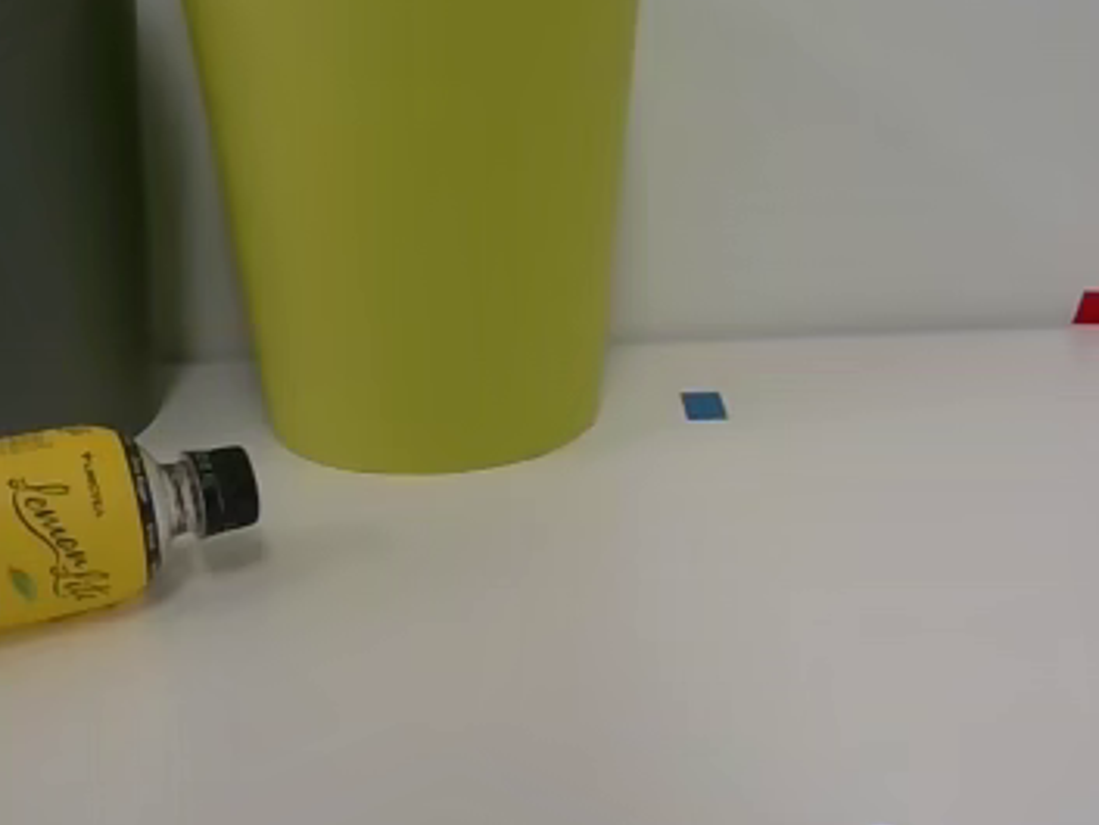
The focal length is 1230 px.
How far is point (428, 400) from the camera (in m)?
0.511
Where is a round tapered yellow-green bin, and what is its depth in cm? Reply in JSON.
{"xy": [418, 154], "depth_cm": 45.7}
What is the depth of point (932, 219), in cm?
65.3
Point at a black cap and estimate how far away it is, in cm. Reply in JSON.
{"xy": [225, 484], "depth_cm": 43.3}
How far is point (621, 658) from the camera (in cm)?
38.5
